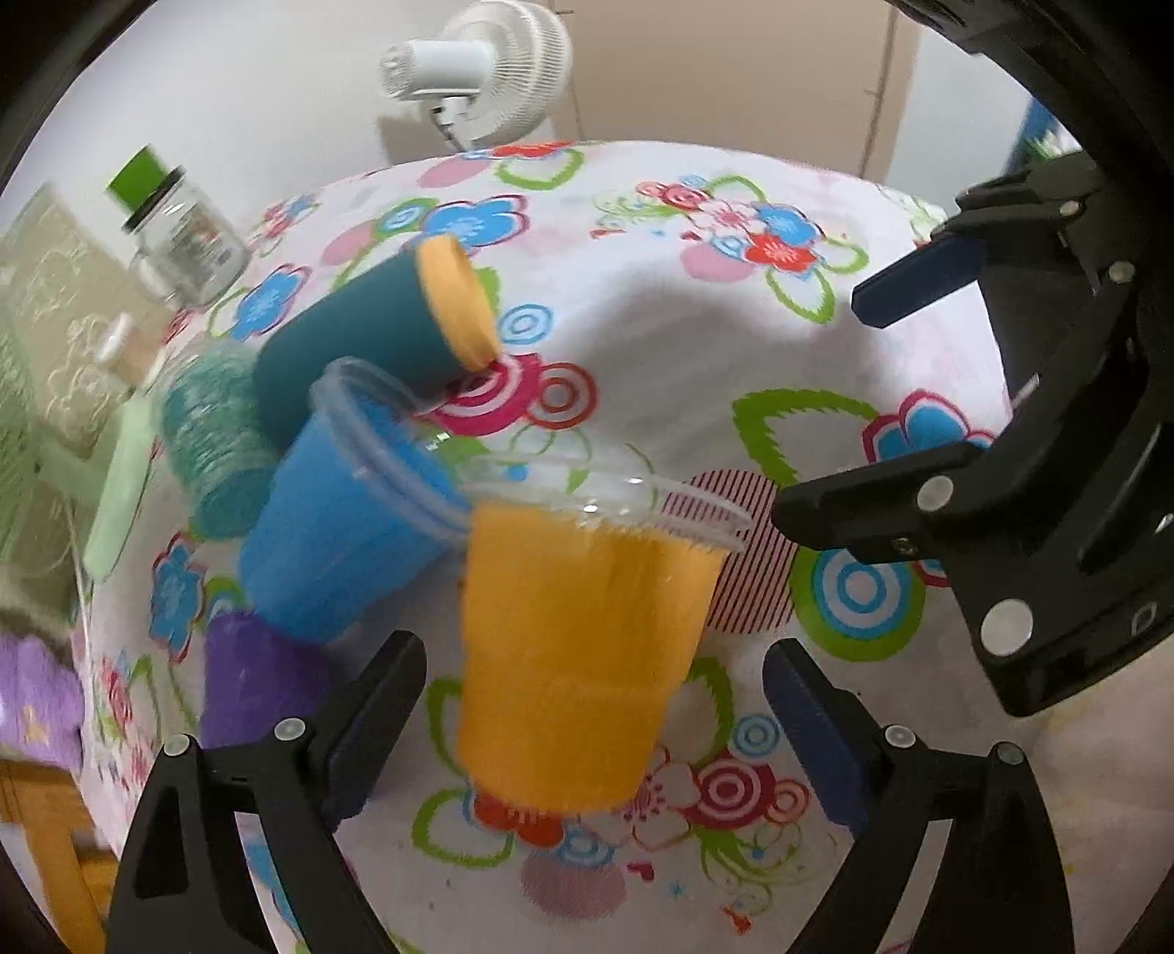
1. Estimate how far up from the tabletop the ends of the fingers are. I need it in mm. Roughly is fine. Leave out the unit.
19
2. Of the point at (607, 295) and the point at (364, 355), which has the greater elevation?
point at (364, 355)
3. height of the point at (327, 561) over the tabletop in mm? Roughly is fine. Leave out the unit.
57
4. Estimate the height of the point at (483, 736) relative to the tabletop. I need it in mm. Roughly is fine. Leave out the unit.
51
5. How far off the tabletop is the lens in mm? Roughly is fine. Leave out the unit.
153
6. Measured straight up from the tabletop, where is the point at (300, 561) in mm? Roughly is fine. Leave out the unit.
57
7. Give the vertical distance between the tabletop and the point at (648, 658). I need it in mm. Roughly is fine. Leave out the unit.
57
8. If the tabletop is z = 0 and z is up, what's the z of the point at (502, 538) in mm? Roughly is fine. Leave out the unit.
68
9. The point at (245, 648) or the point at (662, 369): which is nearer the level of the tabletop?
point at (662, 369)
